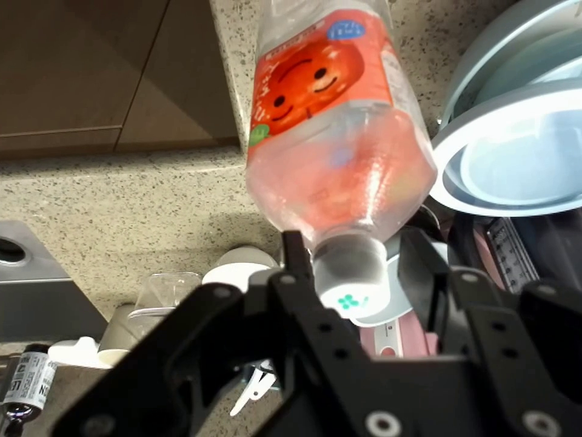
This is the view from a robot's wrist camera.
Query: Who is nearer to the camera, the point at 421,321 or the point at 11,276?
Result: point at 421,321
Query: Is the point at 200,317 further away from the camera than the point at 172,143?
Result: No.
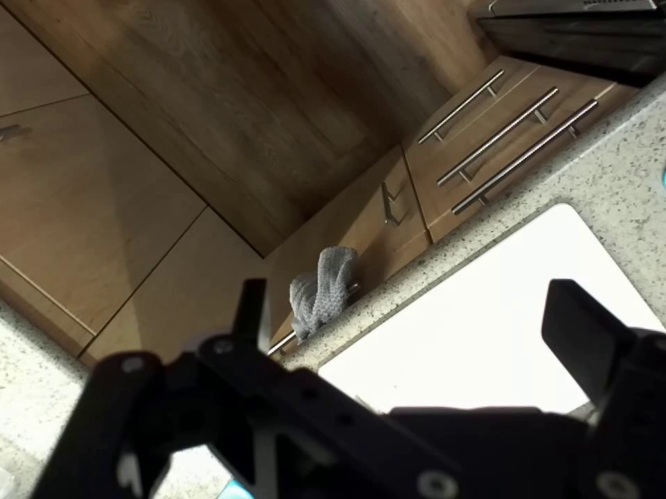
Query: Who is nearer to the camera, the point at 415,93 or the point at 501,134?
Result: point at 501,134
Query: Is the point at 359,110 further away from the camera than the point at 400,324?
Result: Yes.
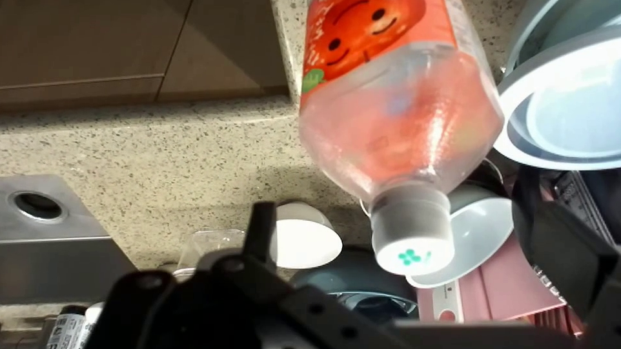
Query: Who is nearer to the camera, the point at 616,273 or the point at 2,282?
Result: point at 616,273
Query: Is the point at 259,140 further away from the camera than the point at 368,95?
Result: Yes.
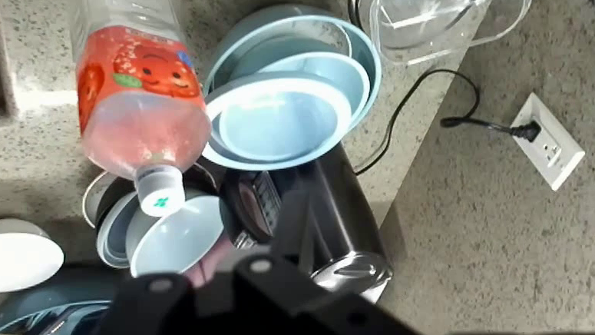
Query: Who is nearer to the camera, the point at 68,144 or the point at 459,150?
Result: point at 68,144
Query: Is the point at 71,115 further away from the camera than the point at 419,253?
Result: No.
